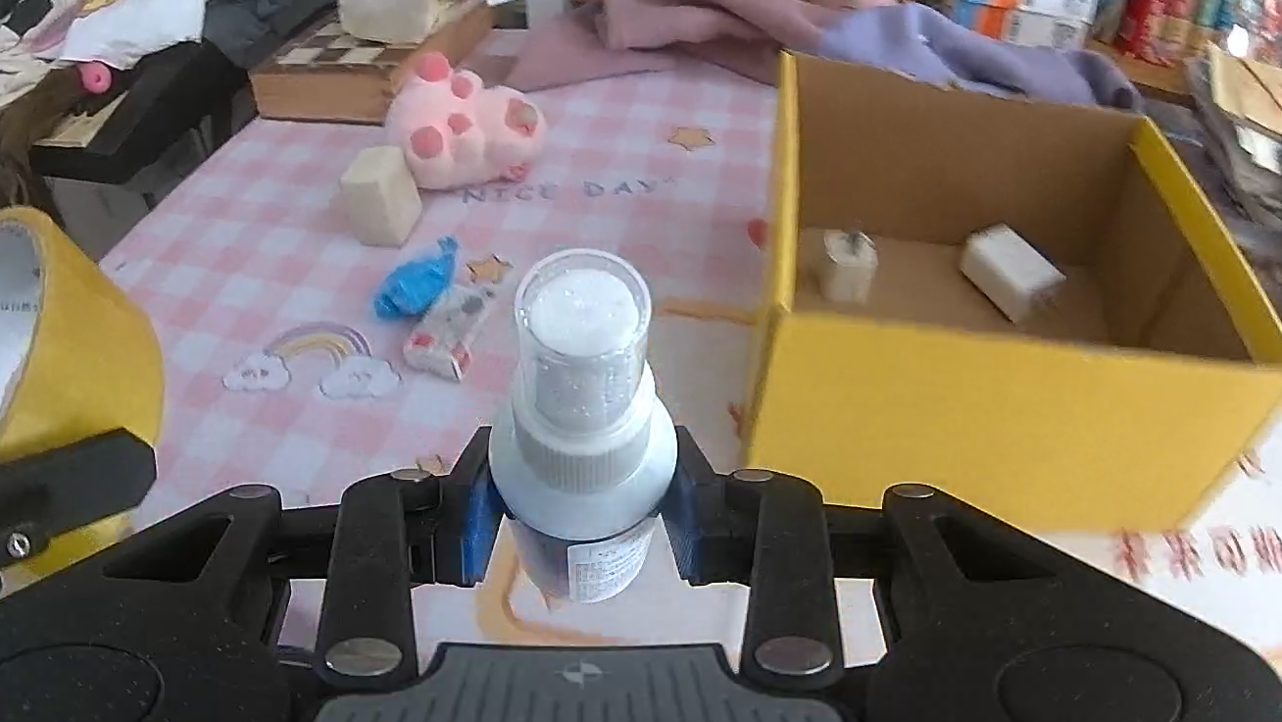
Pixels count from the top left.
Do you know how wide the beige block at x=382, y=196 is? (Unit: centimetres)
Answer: 5.0 centimetres
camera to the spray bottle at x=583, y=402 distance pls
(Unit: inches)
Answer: 3.5 inches
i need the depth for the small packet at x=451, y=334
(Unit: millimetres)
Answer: 381 millimetres
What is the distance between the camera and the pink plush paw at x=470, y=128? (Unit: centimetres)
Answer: 46.6 centimetres
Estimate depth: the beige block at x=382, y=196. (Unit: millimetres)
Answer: 437 millimetres
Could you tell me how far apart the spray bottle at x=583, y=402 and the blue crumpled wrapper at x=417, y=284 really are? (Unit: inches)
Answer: 12.6 inches
